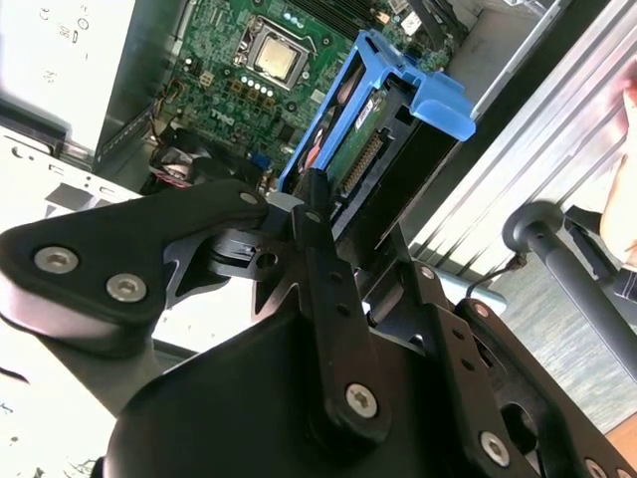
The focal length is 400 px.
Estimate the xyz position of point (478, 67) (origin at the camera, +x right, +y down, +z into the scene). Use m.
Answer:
(0.136, -0.143, 0.330)

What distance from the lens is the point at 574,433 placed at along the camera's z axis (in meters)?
0.085

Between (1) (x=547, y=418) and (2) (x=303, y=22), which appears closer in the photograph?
(1) (x=547, y=418)

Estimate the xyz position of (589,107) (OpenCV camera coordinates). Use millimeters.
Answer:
(315, -150, 451)

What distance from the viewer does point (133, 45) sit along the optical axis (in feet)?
0.913

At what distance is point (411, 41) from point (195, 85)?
8.82 inches

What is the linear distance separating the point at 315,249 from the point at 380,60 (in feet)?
0.273

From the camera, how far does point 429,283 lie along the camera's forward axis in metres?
0.120

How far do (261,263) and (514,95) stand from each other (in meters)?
0.243

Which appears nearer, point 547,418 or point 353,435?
point 353,435

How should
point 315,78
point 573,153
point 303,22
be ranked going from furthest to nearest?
point 573,153 → point 315,78 → point 303,22

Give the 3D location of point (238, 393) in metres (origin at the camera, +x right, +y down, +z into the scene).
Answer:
(-0.013, 0.026, 0.065)

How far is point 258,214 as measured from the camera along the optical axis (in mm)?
109

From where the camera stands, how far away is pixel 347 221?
5.42 inches

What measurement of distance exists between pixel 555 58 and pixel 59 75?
33.5cm

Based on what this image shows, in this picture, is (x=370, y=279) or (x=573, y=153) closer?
(x=370, y=279)

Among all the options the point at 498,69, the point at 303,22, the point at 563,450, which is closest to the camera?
the point at 563,450

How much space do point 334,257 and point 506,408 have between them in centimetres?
5.9

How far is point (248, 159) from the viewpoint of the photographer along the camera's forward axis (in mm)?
413

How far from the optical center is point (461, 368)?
3.30 inches

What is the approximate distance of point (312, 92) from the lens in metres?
0.416

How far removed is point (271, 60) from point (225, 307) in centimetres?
37.6

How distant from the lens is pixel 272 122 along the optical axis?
43.4 centimetres
